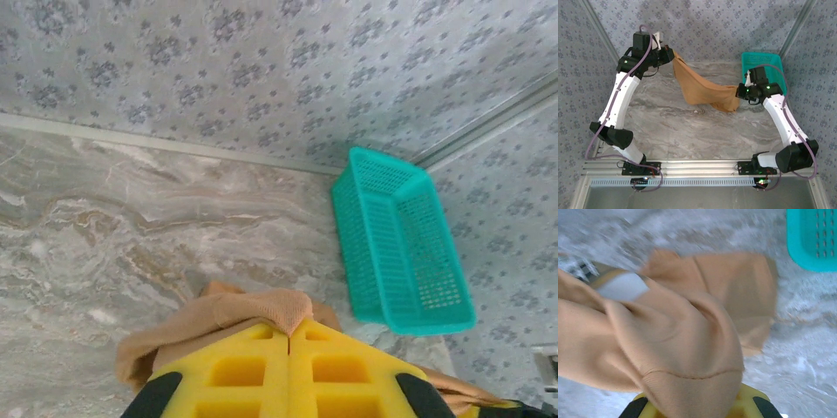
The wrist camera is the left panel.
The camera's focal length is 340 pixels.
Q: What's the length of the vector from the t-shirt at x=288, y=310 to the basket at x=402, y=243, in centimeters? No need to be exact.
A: 75 centimeters.
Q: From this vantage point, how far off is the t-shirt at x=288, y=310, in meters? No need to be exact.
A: 0.09 meters.
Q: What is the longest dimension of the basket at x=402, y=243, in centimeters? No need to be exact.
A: 36 centimeters.
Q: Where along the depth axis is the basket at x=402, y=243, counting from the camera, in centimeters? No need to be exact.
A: 79 centimeters.
